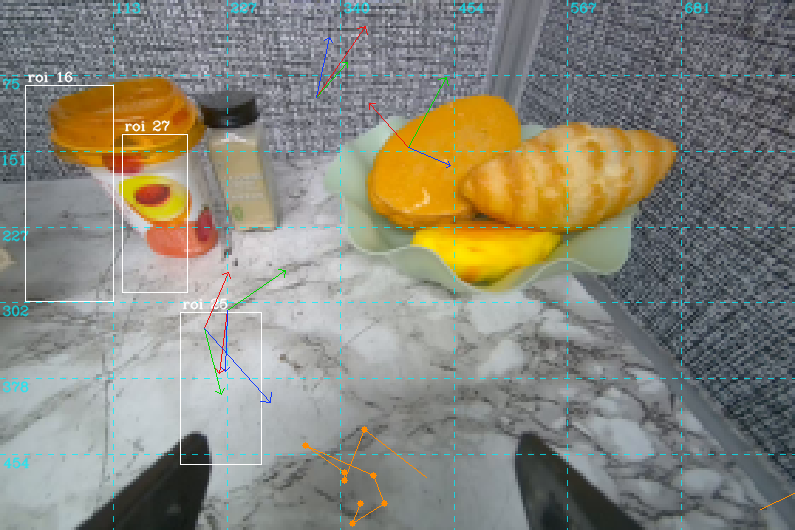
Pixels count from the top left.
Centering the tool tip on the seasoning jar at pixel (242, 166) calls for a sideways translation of 10.3cm to the left.
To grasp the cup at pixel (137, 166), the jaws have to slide left.
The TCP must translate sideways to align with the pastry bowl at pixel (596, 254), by 14.8cm to the right.
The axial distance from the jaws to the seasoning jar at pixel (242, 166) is 21.0cm.
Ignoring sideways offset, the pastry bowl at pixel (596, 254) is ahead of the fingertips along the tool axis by 12.3cm.
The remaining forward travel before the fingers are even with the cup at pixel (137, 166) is 16.0cm.
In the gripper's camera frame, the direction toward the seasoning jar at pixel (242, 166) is up.
